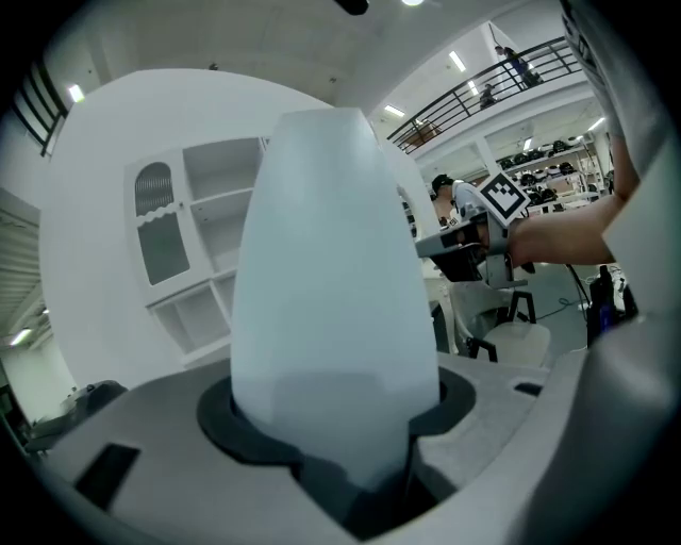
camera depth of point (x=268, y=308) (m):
0.062
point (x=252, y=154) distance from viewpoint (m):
0.741
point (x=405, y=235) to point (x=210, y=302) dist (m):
0.912
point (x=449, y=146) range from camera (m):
2.539
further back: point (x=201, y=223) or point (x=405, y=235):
point (x=201, y=223)
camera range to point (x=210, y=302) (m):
0.663
